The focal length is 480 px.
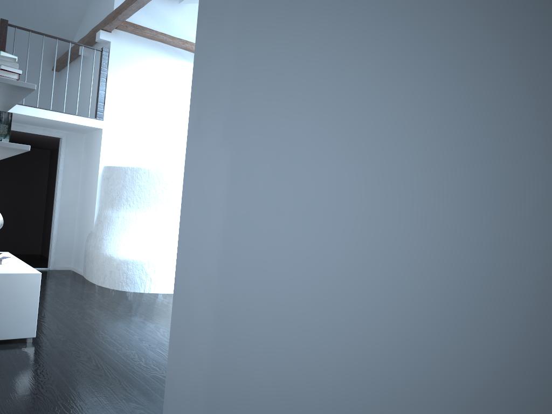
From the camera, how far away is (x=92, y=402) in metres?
2.51

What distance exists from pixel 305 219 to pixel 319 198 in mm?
34

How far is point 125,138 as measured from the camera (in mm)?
6953

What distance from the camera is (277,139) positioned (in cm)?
66

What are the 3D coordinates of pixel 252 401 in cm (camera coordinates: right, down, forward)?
(-3, 26, 65)

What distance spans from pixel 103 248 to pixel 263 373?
6.03 metres

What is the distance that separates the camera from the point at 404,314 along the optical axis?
47 cm

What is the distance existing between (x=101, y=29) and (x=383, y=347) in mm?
7244

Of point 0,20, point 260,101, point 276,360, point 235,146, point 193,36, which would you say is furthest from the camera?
point 193,36

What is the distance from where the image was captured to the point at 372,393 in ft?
1.61

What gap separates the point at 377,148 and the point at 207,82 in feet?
1.36

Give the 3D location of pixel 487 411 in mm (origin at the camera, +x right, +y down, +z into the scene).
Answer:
(175, 170, 397)

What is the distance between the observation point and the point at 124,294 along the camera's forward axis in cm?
572

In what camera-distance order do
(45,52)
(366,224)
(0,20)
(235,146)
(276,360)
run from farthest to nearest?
(45,52)
(0,20)
(235,146)
(276,360)
(366,224)

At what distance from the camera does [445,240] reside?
1.44 ft

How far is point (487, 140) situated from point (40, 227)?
32.4 feet

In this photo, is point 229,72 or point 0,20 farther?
point 0,20

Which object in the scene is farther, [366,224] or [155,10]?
[155,10]

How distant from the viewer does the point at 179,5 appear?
7405mm

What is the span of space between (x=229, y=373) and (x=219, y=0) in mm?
609

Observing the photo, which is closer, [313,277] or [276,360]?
[313,277]

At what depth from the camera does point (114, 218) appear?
645cm

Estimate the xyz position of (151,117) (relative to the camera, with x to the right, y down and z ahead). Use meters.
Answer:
(-1.87, -1.34, 7.18)
